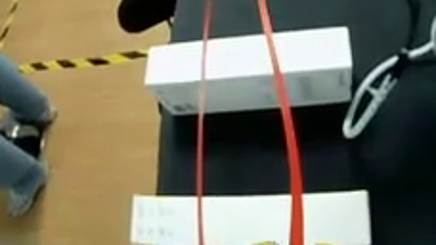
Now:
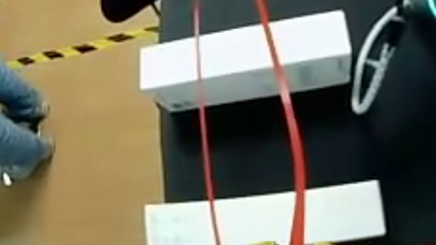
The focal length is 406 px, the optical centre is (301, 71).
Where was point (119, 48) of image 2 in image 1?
[131, 64]
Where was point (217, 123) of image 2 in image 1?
[216, 129]
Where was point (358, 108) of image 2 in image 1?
[350, 130]
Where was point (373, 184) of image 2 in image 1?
[363, 195]
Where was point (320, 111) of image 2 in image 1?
[318, 127]
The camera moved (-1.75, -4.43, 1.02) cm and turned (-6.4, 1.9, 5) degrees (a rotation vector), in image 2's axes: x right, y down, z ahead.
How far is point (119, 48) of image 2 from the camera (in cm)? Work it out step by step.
Match in image 1: (131, 64)
Lens distortion: too large to triangulate
Estimated depth ≈ 158.0 cm
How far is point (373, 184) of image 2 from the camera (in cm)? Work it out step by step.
Match in image 1: (363, 195)
Lens distortion: too large to triangulate
Estimated depth ≈ 43.1 cm
